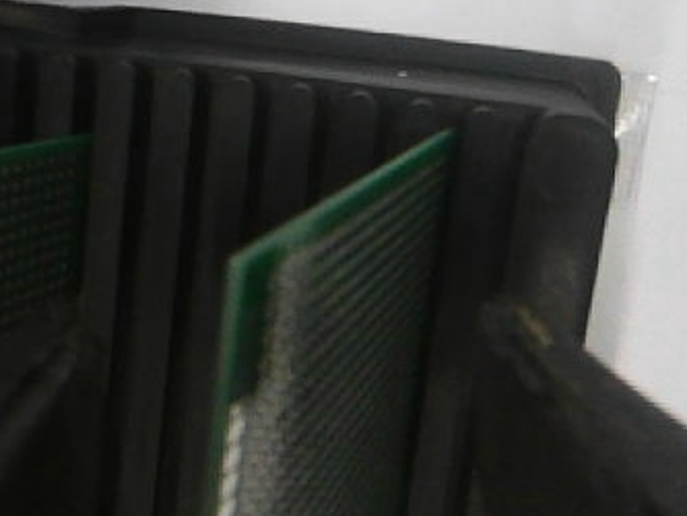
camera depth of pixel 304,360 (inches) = 5
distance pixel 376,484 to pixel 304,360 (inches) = 2
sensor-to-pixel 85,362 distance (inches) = 5
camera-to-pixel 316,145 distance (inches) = 6
